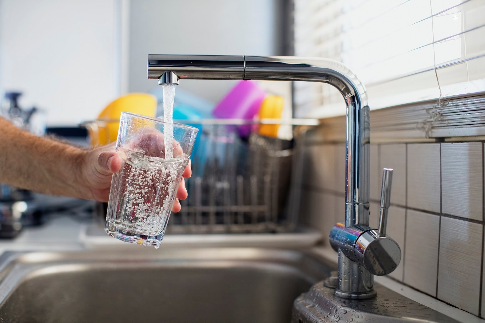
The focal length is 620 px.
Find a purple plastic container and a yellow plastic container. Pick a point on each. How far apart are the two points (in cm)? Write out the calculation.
Purple plastic container: pixel (241, 104), depth ≈ 101.0 cm
Yellow plastic container: pixel (114, 113), depth ≈ 92.2 cm
Gap in the image plane ≈ 19.2 cm
Depth gap = 101.0 - 92.2 = 8.8 cm
Straight-line distance = √(gap in the image plane² + depth gap²) = √(19.2² + 8.8²) = 21.1 cm
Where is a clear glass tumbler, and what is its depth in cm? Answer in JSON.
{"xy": [146, 178], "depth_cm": 64.0}
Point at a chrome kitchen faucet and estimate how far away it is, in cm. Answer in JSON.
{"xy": [355, 227], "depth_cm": 64.2}
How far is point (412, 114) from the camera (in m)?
0.72
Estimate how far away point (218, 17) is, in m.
1.23
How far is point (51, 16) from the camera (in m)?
1.19
